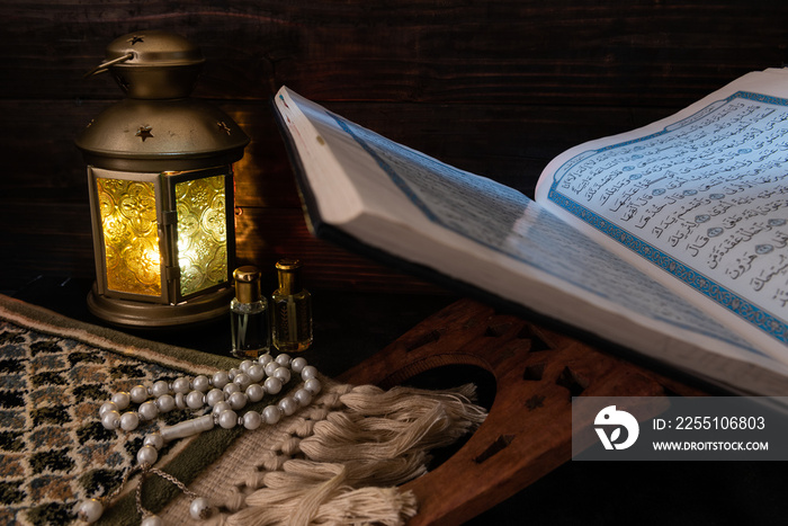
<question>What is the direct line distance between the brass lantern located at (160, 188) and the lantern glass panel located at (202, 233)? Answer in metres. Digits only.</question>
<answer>0.051</answer>
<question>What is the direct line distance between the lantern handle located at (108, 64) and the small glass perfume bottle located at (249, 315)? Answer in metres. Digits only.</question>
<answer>0.190</answer>
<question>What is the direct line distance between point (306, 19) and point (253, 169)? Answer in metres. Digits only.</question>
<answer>0.127</answer>
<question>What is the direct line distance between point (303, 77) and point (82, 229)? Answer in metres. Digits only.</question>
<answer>0.233</answer>
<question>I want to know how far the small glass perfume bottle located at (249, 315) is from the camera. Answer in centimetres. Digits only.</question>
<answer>64.0</answer>
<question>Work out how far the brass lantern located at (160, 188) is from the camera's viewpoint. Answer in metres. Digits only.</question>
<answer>0.633</answer>
